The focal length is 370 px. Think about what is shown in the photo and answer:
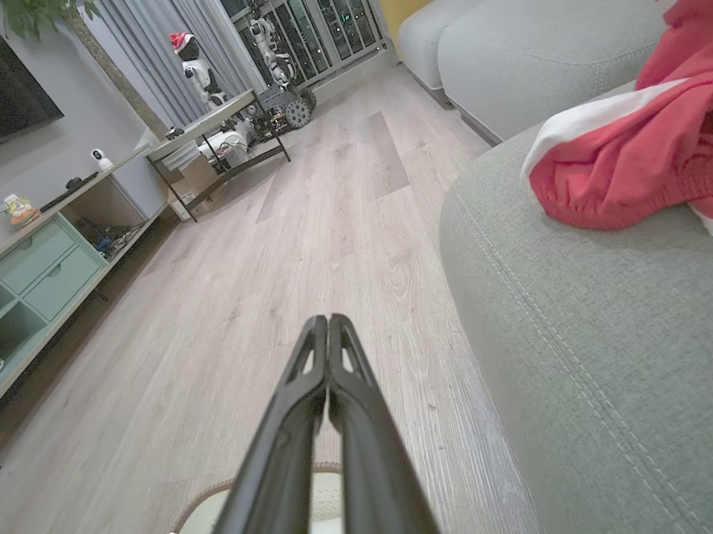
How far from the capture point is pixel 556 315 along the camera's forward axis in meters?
0.268

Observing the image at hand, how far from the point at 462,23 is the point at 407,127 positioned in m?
0.525

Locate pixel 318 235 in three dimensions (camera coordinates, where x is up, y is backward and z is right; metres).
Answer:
(0.113, -1.331, -0.138)

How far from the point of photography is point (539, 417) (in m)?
0.252

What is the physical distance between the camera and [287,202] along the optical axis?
172.5cm

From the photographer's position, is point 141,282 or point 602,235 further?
point 141,282

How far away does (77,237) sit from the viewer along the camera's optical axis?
1.571m

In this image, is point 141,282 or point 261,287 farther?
point 141,282

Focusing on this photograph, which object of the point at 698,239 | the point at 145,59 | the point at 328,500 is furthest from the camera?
the point at 145,59

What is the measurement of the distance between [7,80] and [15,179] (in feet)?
1.850

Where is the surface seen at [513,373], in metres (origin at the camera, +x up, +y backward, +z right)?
(-0.078, -0.282, 0.115)

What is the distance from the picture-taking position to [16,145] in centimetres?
176.6

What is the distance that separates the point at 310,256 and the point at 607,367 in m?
1.049

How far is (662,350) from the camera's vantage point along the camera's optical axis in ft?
0.705

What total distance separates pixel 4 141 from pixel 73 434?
5.132 feet

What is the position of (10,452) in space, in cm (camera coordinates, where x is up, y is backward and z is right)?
(-63.0, -112.3, -116.5)

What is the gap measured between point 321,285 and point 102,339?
109.3cm

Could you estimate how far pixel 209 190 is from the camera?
7.399ft

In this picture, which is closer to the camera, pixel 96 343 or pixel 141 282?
pixel 96 343

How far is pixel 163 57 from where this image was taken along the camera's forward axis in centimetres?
300.1

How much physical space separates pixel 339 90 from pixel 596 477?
3663mm

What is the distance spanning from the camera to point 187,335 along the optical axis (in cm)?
118.4

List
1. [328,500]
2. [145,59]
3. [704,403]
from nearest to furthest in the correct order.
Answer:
[704,403], [328,500], [145,59]
